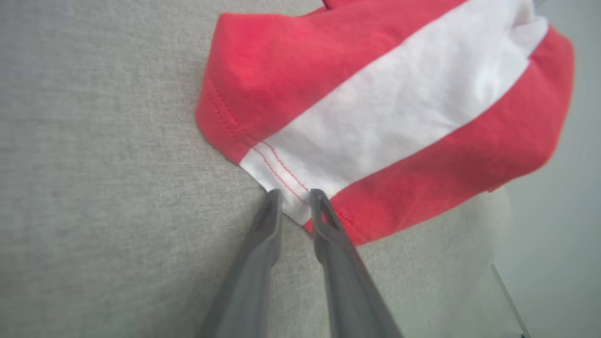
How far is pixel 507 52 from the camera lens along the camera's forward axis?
77 millimetres

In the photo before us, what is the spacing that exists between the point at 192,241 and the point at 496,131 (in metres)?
0.11

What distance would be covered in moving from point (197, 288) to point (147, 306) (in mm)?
15

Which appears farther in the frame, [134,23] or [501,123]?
[134,23]

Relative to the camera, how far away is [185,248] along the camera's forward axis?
0.08m

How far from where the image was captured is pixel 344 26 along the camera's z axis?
3.53 inches

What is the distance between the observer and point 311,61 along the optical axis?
0.274ft

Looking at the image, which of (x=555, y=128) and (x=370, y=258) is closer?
(x=555, y=128)

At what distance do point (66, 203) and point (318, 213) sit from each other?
7.9 cm

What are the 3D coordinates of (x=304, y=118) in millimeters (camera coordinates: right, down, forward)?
(2, -24, 90)

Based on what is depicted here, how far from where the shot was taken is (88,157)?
0.07 metres

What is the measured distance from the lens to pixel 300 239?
4.41 inches

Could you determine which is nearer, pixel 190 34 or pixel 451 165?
pixel 451 165

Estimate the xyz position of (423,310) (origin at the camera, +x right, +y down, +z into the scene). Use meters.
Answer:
(0.080, 0.085, 0.147)

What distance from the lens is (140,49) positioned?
9.5 centimetres

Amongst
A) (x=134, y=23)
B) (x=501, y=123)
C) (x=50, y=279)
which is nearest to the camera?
(x=50, y=279)

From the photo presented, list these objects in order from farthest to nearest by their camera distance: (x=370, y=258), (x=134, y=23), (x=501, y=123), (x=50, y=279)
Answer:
(x=370, y=258) > (x=134, y=23) > (x=501, y=123) > (x=50, y=279)

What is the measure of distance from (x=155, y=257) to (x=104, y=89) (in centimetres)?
6.3

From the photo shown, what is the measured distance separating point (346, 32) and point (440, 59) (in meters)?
0.04

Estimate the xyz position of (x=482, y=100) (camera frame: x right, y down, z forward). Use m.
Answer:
(0.062, -0.027, 0.077)

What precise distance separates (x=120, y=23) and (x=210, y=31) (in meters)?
0.04

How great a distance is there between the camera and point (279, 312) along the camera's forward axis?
9.4 centimetres

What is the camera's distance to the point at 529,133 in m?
0.08
